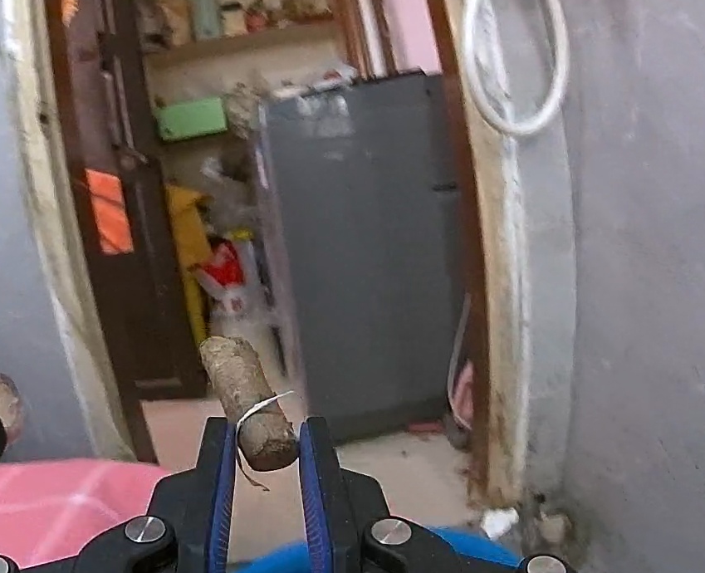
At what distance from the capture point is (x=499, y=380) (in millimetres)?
893

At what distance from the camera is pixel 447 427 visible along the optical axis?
125.3 cm

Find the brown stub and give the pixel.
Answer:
(252, 410)

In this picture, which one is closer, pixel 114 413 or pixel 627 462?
pixel 627 462

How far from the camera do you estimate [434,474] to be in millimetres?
1108

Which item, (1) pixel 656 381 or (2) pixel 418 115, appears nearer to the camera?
(1) pixel 656 381

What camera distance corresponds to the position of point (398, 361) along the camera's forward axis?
48.57 inches

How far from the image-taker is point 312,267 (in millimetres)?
1136

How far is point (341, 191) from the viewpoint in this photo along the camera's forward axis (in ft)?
3.66

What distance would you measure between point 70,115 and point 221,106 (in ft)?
3.52

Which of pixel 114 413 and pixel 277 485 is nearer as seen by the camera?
pixel 114 413

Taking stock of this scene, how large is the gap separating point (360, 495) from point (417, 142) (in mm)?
1114

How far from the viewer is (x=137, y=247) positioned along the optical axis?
149.1cm

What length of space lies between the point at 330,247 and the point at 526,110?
543mm

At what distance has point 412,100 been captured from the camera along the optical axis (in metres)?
1.11

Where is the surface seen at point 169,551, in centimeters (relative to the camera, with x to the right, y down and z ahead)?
(-2.8, 4.4, 7.2)

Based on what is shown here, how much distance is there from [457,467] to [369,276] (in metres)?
0.49

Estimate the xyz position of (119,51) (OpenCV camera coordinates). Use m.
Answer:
(-0.701, -0.750, 1.361)
